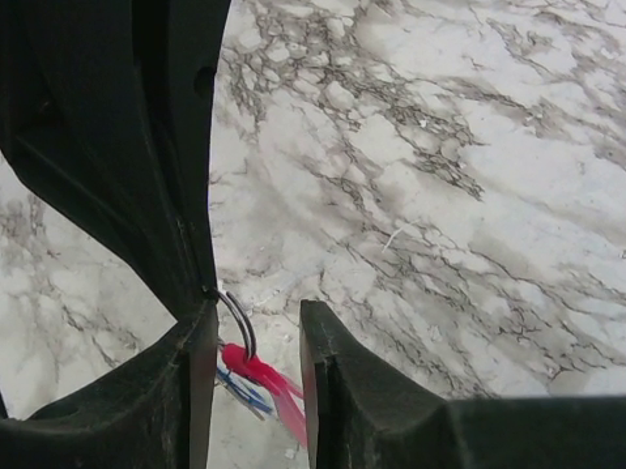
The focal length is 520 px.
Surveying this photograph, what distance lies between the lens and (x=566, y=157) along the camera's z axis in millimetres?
417

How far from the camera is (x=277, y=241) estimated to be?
0.403m

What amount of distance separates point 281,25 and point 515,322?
38.4 centimetres

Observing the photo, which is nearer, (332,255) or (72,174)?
(72,174)

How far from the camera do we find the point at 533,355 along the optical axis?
335 millimetres

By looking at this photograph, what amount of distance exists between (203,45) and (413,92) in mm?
375

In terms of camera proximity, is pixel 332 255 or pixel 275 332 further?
pixel 332 255

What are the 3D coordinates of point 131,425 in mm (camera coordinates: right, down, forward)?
(-23, 25, 64)

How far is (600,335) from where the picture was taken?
1.109 feet

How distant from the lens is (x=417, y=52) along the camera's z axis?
1.647 ft

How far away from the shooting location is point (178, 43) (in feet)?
0.400

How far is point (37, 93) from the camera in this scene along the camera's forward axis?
0.423 ft

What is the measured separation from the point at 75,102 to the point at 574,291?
0.342m

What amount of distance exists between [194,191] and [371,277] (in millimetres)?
244

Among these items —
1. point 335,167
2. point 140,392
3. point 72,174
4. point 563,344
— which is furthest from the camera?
point 335,167

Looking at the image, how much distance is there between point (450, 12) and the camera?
1.736 feet

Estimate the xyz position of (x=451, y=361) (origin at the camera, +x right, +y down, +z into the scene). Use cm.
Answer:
(9.0, 8.3, 33.8)

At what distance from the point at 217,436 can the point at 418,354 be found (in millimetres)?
142

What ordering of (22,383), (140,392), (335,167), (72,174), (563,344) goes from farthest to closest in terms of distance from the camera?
(335,167)
(22,383)
(563,344)
(72,174)
(140,392)

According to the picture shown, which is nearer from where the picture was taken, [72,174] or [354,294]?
[72,174]

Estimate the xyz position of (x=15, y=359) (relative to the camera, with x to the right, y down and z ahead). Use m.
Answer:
(-0.225, 0.095, 0.371)

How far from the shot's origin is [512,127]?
1.442ft

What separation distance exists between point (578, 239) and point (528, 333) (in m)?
0.085
